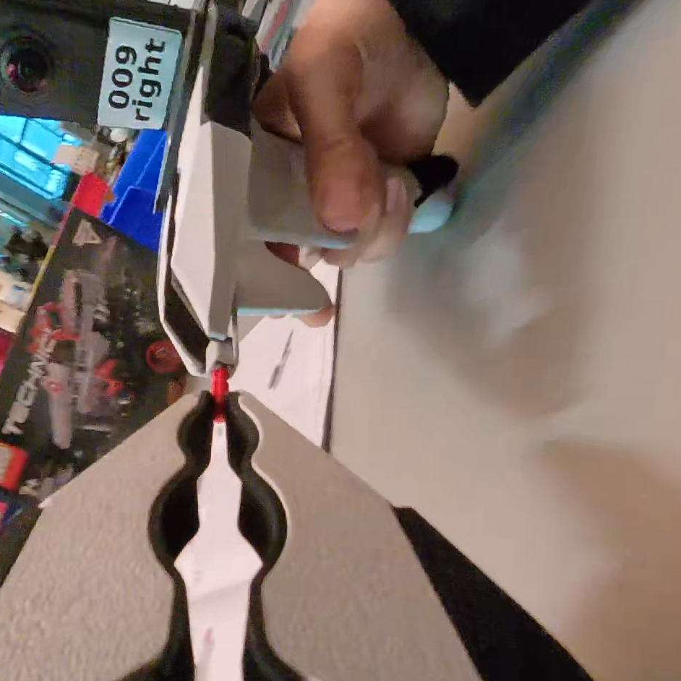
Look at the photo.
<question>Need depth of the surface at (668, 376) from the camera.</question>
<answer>0.16 meters.</answer>
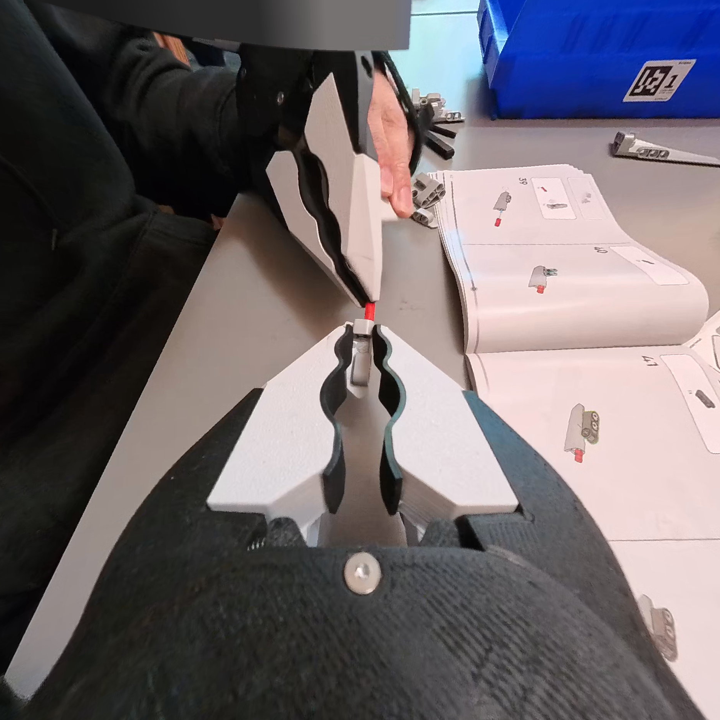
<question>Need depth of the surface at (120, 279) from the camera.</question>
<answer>0.22 meters.</answer>
